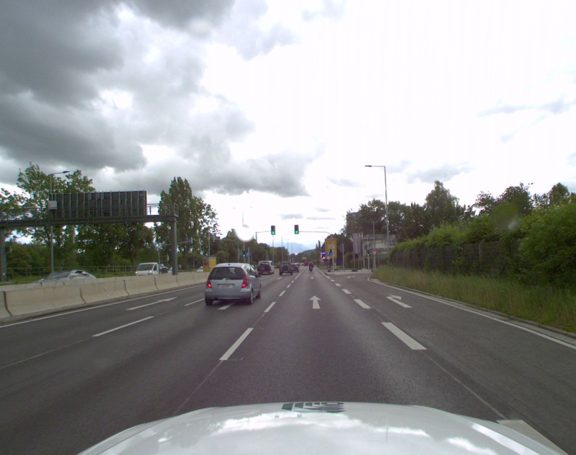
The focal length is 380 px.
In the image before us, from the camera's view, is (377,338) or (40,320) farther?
(40,320)

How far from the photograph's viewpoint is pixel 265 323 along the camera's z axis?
9626 mm

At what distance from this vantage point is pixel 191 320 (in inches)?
405

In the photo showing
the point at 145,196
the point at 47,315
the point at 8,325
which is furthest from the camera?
the point at 145,196

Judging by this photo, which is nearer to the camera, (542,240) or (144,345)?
(144,345)

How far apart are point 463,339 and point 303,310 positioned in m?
5.91

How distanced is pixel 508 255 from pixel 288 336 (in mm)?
11130

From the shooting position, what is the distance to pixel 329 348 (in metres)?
6.54

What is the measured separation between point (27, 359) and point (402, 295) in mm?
13751

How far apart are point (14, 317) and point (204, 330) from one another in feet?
20.3

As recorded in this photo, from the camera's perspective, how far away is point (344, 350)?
251 inches

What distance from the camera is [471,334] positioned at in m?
7.54

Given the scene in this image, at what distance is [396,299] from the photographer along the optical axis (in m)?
14.7

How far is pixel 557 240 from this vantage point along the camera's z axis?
9906mm

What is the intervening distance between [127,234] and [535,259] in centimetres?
6930

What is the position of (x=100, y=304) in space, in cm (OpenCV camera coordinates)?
(-713, 292, 1473)

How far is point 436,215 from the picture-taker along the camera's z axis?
2858 inches

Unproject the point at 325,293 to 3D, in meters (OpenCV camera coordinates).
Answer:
(1.98, 3.30, 18.87)

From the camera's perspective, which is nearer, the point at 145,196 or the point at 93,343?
the point at 93,343

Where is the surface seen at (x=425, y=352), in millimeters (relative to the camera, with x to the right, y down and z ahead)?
(2332, 2071, 6102)

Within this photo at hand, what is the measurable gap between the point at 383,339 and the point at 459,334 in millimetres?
1788

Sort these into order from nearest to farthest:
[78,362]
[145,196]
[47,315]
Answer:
1. [78,362]
2. [47,315]
3. [145,196]

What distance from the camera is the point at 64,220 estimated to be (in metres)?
34.0
